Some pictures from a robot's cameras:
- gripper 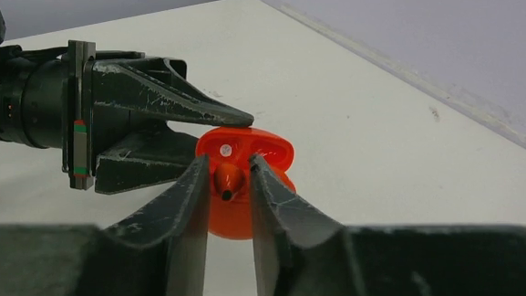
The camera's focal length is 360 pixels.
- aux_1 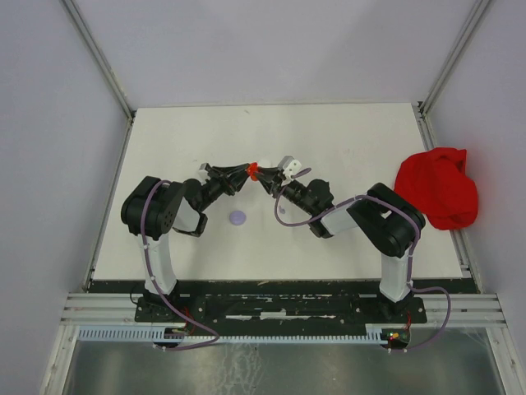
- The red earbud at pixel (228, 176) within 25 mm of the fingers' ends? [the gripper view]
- yep
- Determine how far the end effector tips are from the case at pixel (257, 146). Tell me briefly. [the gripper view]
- 25 mm.
